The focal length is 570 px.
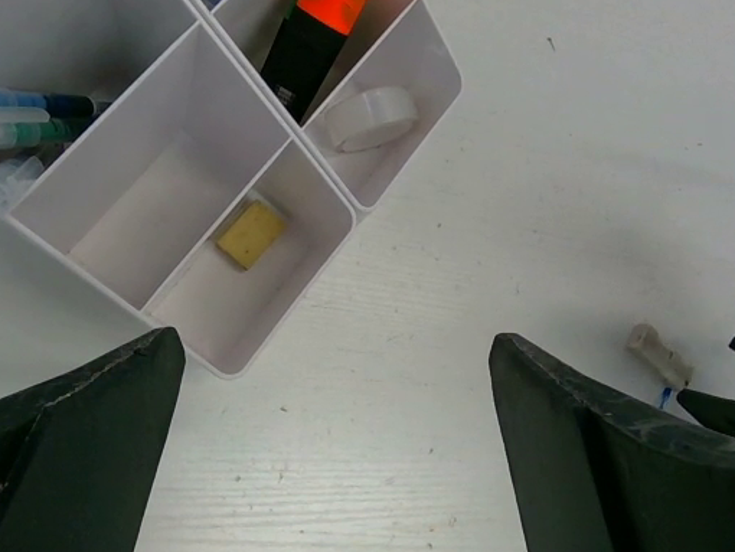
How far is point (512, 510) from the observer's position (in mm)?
356

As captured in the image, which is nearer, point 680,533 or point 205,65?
point 680,533

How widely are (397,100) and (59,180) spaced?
0.169 metres

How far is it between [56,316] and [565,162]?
0.331 metres

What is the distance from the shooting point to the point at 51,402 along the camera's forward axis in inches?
3.65

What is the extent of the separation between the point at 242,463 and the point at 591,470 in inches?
9.71

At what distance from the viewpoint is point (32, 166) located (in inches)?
7.16

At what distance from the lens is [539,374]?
0.368ft

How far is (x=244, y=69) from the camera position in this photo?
0.692 ft

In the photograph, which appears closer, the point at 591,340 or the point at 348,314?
the point at 348,314

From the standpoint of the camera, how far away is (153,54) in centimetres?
24.4

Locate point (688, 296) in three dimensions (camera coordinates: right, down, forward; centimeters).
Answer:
(24.0, 1.5, 42.6)

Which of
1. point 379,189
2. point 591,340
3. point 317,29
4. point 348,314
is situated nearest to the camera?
point 317,29

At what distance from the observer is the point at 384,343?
0.336m

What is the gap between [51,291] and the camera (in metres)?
0.275

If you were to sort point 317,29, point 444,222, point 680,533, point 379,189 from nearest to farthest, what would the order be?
1. point 680,533
2. point 317,29
3. point 379,189
4. point 444,222

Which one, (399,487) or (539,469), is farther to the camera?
(399,487)

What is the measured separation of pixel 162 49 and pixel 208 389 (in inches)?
6.60

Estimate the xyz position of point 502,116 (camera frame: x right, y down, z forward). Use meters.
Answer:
(0.090, -0.107, 0.381)

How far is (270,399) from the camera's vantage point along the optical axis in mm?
309

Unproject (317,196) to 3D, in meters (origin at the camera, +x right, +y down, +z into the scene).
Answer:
(-0.023, -0.037, 0.263)

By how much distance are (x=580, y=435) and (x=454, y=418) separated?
265mm
